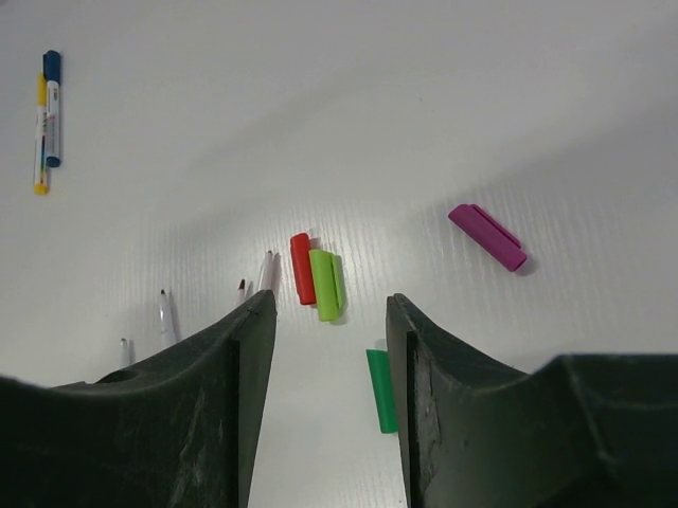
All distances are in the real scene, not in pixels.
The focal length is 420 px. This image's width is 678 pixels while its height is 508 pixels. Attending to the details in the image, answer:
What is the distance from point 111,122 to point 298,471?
1.110 ft

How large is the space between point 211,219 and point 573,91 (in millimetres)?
235

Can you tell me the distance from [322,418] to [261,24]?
0.283 metres

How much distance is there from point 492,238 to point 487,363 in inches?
5.09

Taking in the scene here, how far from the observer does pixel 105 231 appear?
13.72 inches

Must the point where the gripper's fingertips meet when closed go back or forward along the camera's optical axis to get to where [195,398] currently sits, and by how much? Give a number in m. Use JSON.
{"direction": "back", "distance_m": 0.074}

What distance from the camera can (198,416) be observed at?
0.252ft

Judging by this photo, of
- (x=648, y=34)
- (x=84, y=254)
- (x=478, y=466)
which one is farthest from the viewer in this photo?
(x=84, y=254)

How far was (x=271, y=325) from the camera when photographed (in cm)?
14.9

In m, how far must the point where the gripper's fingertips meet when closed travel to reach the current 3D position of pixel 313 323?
0.099

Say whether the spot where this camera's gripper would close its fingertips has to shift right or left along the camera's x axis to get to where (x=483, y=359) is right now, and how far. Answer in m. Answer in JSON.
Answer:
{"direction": "right", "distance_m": 0.031}

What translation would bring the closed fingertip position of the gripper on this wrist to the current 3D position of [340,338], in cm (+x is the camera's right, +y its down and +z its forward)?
(-0.1, 3.2, 8.4)

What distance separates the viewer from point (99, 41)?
16.39 inches

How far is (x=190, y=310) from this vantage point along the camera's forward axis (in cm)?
28.8

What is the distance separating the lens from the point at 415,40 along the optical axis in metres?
0.250

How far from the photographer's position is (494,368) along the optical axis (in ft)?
0.253

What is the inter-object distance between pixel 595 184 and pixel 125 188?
0.340 meters

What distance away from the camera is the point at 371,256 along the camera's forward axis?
0.235m

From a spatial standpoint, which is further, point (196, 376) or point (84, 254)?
point (84, 254)

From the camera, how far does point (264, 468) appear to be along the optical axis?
239 millimetres

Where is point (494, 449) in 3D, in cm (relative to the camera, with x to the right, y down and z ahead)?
(1.8, 2.4, 5.1)

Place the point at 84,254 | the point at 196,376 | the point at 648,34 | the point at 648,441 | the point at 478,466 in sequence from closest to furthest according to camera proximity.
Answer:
the point at 648,441, the point at 478,466, the point at 196,376, the point at 648,34, the point at 84,254

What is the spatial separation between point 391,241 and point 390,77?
10.3cm

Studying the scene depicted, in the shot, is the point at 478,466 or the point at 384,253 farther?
the point at 384,253

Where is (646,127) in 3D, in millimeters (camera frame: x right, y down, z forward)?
(136, -56, 187)

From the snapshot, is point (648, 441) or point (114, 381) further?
point (114, 381)

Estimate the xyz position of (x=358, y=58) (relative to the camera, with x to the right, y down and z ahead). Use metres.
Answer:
(0.007, -0.124, 0.267)
